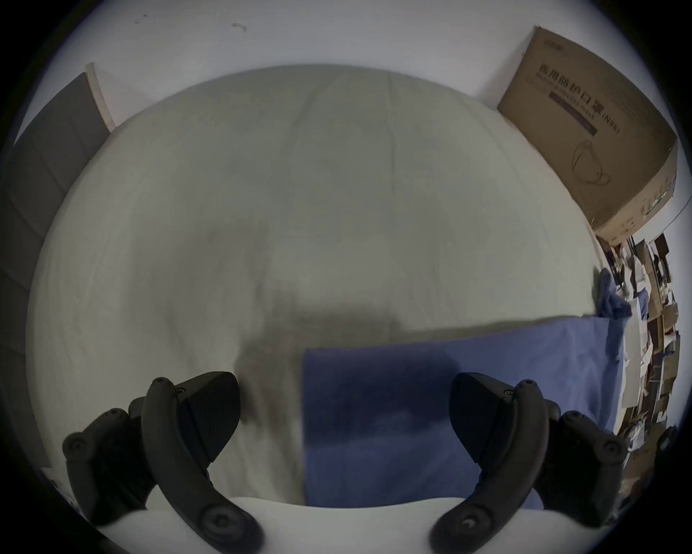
Which is closest to the camera between the surface at (511, 242) and the surface at (486, 122)?

The surface at (511, 242).

Estimate the camera's range to the surface at (240, 181). [mm]

~126mm.

Now find how far the surface at (486, 192) is from the surface at (219, 275). [mm]

~221mm.

how far is it the surface at (486, 122) to the surface at (240, 181)
[mm]

~437mm.

Which one is farther, camera-wise: the surface at (219, 275) or the surface at (486, 192)?

The surface at (486, 192).

Estimate depth: the surface at (485, 228). [mm]

~133mm.

What's the camera's distance to the surface at (469, 279), in mm?

~114mm.

